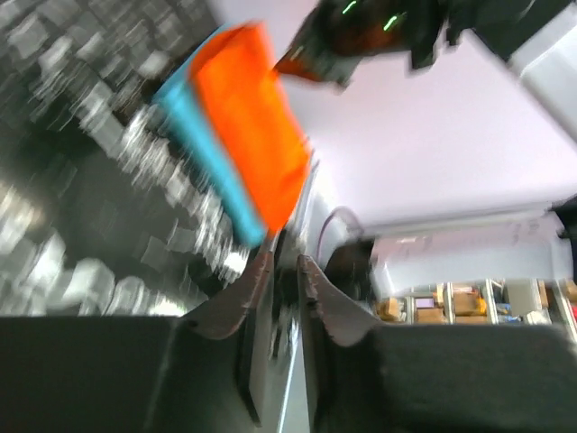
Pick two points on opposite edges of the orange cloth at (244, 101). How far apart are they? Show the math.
Real size ≈ 24.1 cm
Edges: (219, 33), (288, 218)
Size in pixels = sqrt((288 - 219)^2 + (218 - 33)^2) = 197 px
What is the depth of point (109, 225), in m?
0.277
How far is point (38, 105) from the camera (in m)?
0.240
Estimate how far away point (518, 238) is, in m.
0.355
